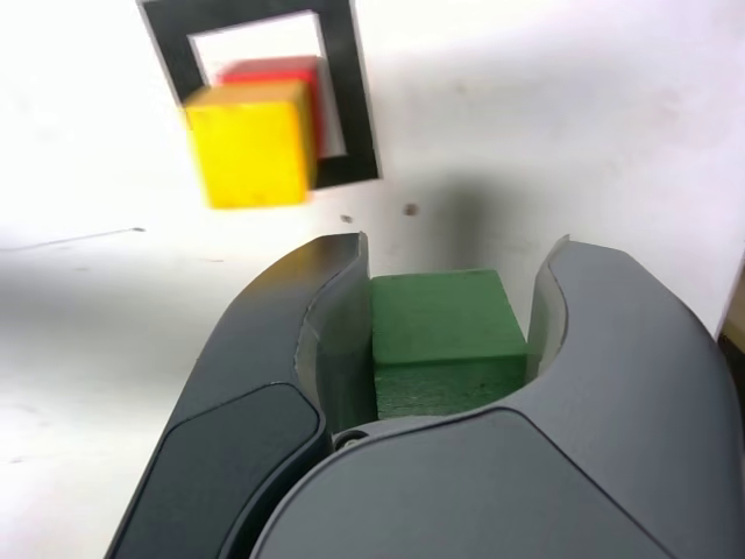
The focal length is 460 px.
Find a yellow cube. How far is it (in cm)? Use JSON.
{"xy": [252, 128], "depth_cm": 16.5}
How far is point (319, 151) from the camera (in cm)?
25.1
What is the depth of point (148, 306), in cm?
30.8
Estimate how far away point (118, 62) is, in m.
0.22
